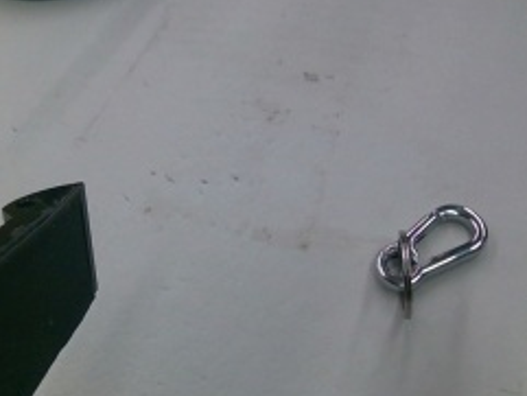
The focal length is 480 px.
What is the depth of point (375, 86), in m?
0.243
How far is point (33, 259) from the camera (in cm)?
6.8
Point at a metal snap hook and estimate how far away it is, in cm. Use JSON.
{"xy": [401, 272], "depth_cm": 17.9}
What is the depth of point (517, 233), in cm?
18.7
